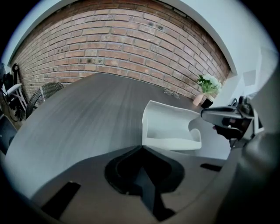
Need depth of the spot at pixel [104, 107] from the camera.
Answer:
0.168m
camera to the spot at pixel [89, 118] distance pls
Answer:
0.127m
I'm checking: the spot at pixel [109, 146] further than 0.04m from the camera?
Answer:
yes
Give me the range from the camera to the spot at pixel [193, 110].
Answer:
0.383m
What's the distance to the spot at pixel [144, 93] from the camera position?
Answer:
0.318m
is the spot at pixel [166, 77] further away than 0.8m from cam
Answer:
no
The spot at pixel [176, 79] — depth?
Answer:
0.501m
